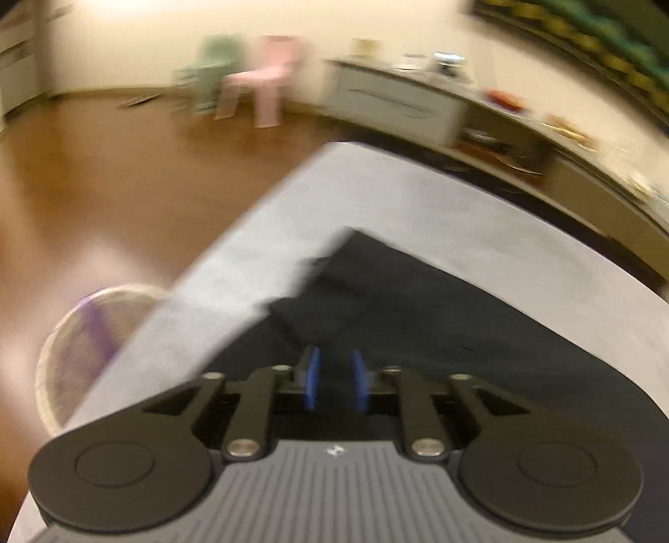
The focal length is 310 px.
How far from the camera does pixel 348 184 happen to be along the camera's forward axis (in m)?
0.375

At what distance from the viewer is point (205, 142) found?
1478 mm

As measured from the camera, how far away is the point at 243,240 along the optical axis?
27.9cm

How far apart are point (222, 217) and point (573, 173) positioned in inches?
60.95

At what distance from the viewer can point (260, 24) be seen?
1.405 metres

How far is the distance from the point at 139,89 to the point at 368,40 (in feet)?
7.141

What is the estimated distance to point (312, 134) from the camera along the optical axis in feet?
5.400

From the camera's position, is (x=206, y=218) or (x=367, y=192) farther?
(x=206, y=218)

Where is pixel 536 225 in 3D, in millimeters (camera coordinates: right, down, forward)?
(310, -93, 405)

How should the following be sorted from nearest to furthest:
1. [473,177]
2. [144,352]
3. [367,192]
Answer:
[144,352] < [367,192] < [473,177]

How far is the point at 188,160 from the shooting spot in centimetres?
133.8

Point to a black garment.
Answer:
(439, 317)

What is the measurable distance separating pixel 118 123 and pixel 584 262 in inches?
104.50

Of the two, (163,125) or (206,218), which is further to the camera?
(163,125)

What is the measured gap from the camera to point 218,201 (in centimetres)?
115.3

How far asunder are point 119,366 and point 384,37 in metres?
1.834

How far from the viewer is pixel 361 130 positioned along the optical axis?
1.570 m

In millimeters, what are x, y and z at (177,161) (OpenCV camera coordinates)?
(-805, -626, 1335)
